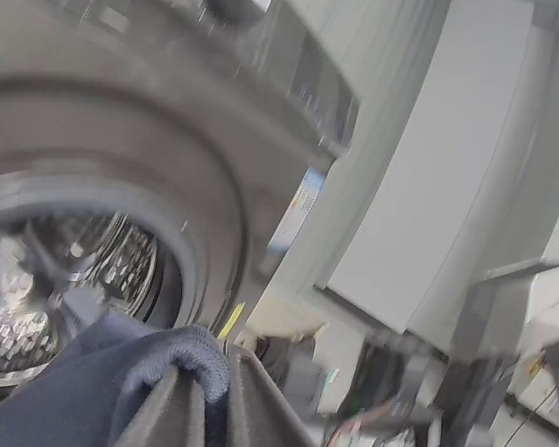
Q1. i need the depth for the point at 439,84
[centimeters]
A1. Roughly 247.0 cm from the viewpoint.

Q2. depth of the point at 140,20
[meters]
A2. It's about 0.163 m away.

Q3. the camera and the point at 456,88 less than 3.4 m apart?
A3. Yes

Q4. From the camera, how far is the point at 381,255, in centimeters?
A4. Roughly 261.3 cm from the viewpoint.

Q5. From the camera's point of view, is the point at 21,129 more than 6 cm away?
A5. Yes

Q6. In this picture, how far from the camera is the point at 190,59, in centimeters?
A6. That's 20.4 cm.

